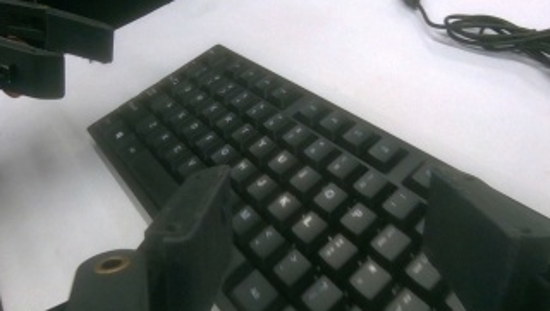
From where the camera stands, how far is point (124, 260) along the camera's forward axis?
0.231 ft

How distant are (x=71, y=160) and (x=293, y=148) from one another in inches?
7.14

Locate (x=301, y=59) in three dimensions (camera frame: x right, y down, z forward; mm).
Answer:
(23, -81, 318)

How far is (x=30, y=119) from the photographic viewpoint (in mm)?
347

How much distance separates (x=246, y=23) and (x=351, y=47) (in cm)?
12.4

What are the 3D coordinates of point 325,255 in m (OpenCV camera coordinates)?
(0.023, 0.045, 0.165)

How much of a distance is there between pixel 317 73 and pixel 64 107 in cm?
23.0

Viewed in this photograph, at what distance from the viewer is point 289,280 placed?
0.161 meters

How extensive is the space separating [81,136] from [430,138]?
0.874ft

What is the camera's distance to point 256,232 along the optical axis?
18.5 cm

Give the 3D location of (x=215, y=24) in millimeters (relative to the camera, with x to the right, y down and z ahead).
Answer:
(-61, -136, 398)

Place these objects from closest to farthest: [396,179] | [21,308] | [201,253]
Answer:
1. [201,253]
2. [396,179]
3. [21,308]

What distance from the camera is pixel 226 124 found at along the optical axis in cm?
24.5

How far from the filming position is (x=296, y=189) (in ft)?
0.639

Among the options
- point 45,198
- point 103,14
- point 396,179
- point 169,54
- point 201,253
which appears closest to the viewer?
point 201,253

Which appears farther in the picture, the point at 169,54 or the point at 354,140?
the point at 169,54

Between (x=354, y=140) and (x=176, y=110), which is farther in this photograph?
(x=176, y=110)

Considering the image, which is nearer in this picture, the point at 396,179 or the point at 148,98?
the point at 396,179

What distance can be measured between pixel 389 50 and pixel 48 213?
27.6 cm

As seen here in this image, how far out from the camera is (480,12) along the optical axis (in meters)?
0.307

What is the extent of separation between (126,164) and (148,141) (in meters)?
0.021

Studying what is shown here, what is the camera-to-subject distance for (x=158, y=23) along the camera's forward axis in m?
0.432

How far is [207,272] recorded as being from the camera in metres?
0.080
